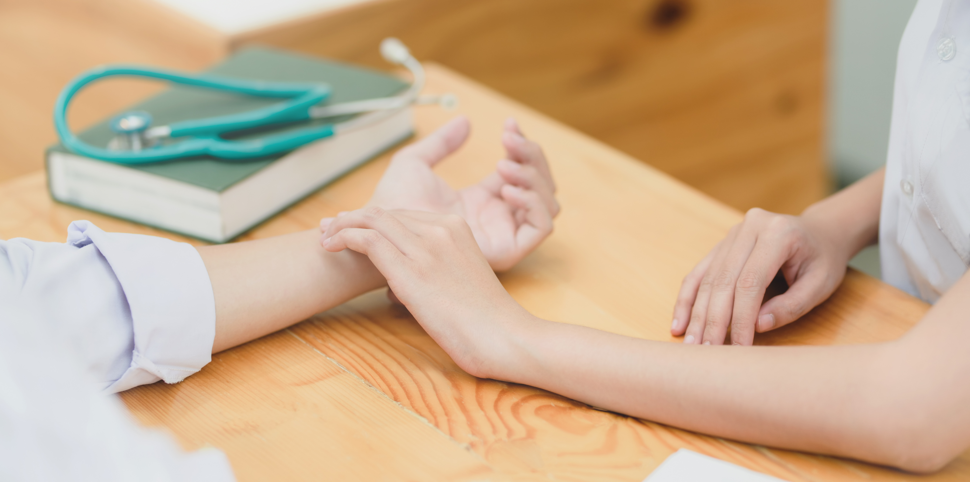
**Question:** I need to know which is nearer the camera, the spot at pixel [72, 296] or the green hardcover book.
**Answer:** spot at pixel [72, 296]

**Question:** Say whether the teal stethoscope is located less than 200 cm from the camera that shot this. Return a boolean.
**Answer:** True

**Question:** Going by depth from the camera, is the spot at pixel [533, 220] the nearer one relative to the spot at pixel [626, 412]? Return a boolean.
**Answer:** False

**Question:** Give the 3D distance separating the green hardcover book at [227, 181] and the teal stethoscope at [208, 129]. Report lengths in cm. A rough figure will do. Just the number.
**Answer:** 9

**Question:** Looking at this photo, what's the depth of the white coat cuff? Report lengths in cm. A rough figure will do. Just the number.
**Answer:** 74

